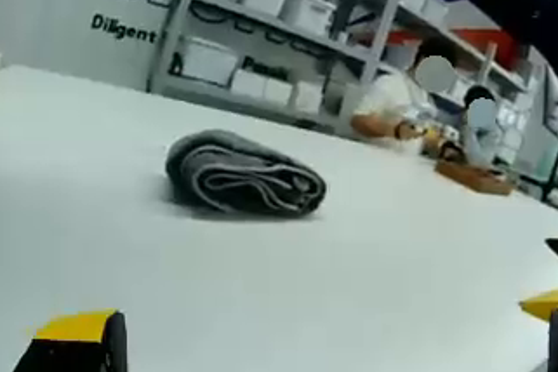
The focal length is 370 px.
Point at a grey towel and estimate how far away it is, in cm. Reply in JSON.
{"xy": [218, 171], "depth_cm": 43.3}
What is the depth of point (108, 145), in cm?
52.9
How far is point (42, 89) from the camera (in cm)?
68.6
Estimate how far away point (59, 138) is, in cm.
46.7
